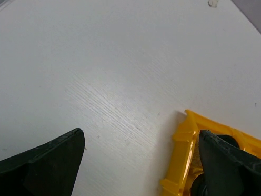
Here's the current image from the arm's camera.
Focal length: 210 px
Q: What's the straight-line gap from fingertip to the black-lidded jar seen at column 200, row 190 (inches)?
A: From the fingertips, the distance to the black-lidded jar seen at column 200, row 190 comes to 8.0 in.
